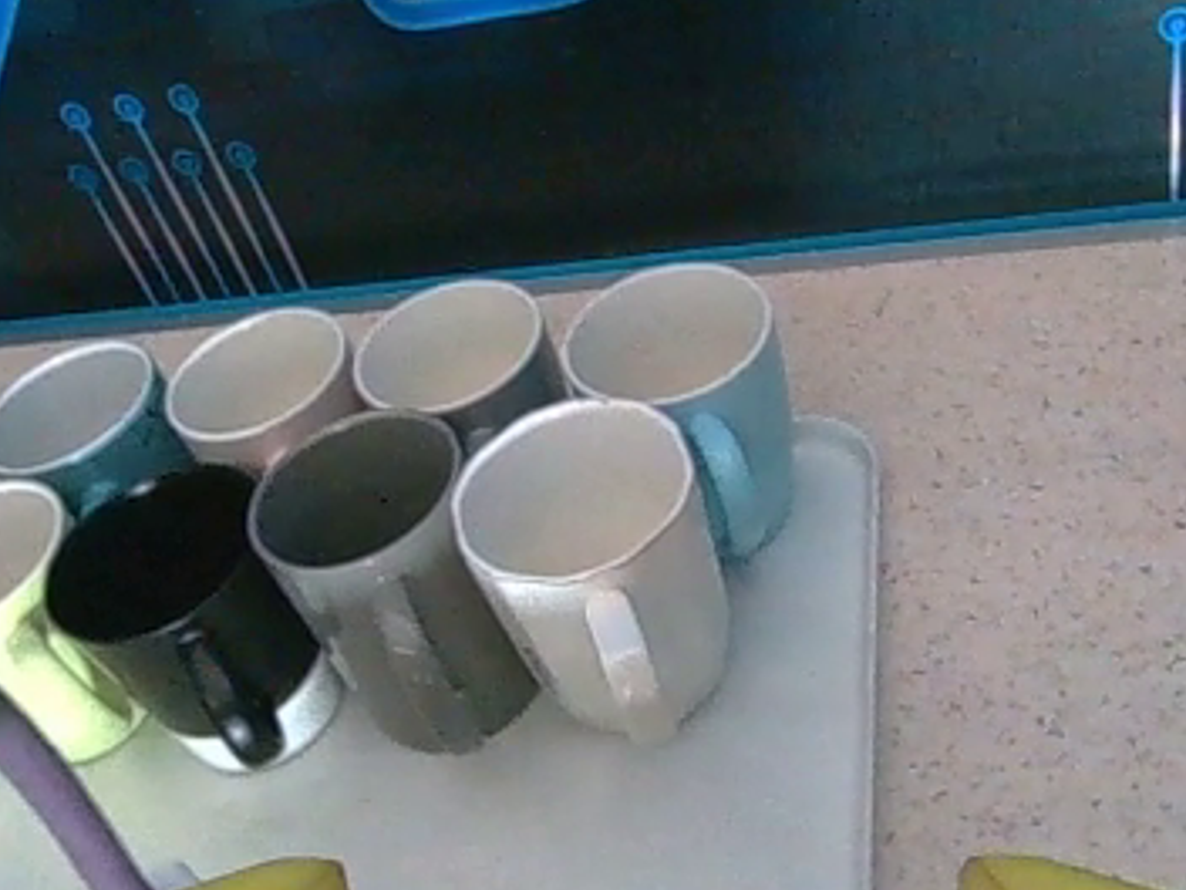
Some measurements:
A tight bounding box around the white mug located at column 614, row 621 must grow to also include the black mug located at column 112, row 591. Which side edge has to be pushed outward, the left or right one?
left

If the image were spun half a turn in its own plane, would the white mug located at column 614, row 621 lie to the right or left of the black mug located at column 112, row 591?
left

